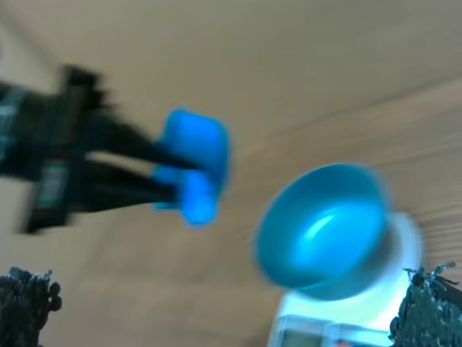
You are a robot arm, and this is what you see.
Which way, up or down in its own camera frame, should the end effector shift to point directly at the white scale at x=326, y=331?

down

Check whether the white scale lies right of the TCP.

Yes

how far ahead of the gripper tips is the teal bowl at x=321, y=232 along its axis
In inches, please.

13.0

Left/right offset of the teal bowl with respect to the end effector, in inches?

right 4.7

After a 18 inches push forward along its pointing axis, is the end effector still shy of the white scale?

No

